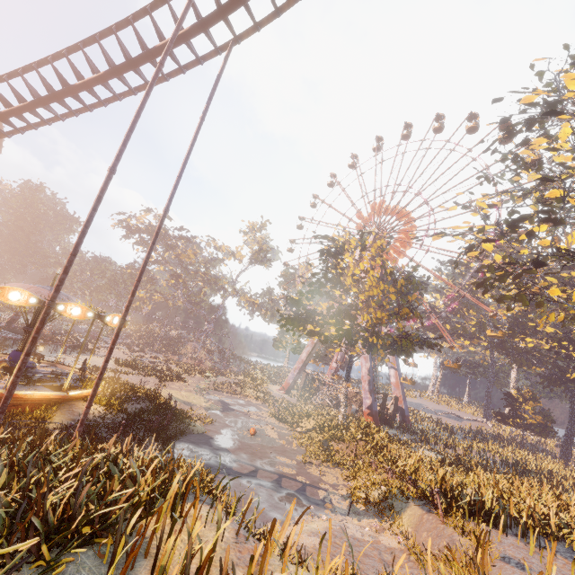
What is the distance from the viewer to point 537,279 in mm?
44031

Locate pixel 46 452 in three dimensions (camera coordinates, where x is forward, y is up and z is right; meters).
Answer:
(6.91, -3.96, -5.80)

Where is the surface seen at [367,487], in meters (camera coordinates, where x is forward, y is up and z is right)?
(13.71, -9.53, 3.83)

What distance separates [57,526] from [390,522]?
11.8 metres

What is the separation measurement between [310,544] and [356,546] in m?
1.77

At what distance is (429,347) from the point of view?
25469 mm

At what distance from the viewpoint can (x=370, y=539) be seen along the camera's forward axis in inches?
412

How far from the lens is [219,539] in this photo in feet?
20.2

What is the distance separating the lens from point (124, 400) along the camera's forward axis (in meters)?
16.6

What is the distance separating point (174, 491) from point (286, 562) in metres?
2.82

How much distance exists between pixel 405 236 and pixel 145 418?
137ft

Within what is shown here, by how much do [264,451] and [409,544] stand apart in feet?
30.2

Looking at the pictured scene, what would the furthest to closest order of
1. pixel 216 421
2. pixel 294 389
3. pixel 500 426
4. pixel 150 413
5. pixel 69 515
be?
pixel 500 426 → pixel 294 389 → pixel 216 421 → pixel 150 413 → pixel 69 515

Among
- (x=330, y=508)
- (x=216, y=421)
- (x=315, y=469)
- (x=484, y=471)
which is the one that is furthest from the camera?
(x=484, y=471)

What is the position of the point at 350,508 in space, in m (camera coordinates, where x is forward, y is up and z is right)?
(13.00, -10.01, 2.86)

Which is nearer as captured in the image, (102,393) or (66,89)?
(66,89)

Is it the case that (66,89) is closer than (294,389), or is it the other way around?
(66,89)

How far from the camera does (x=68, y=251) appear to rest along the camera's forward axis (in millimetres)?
78000

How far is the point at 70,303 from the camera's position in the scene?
40.1 ft

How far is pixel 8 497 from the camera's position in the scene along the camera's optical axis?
512 cm

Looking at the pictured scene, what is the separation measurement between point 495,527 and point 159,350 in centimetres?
5332

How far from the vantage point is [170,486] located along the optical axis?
7.56 meters
